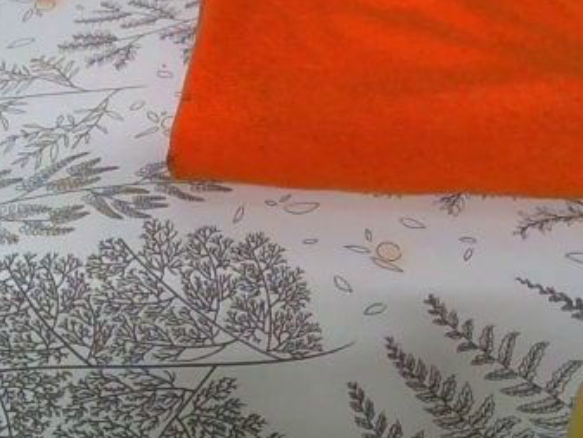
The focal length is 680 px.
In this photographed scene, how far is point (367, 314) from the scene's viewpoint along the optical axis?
8.00 inches

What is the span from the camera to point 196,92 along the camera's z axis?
0.230 m

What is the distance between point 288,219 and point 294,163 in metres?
0.019

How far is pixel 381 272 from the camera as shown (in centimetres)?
21.3

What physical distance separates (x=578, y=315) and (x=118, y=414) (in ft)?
0.437

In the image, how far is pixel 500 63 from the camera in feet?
0.783

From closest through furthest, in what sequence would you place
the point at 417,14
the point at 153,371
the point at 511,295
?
the point at 153,371 < the point at 511,295 < the point at 417,14

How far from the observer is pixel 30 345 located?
0.192 meters

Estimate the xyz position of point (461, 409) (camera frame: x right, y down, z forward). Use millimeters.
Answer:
(44, 50, 187)

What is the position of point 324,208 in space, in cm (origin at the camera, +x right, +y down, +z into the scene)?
(1.1, -0.4, 22.8)

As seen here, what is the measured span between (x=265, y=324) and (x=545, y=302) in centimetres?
8.3

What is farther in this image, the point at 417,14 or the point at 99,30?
the point at 99,30

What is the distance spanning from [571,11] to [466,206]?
0.353 feet

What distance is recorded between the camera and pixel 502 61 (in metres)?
0.240

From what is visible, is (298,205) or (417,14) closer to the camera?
(298,205)

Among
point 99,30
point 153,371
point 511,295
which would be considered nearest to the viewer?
point 153,371

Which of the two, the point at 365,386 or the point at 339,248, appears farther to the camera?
the point at 339,248

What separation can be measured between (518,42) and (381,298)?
4.59 inches

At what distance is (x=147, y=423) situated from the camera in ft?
0.591

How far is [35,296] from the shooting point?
202 millimetres

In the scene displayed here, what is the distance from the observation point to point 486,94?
22.5 centimetres

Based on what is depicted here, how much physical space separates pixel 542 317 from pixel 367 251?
53 millimetres

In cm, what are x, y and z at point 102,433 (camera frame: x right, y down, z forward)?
(-5.0, 5.6, 17.8)
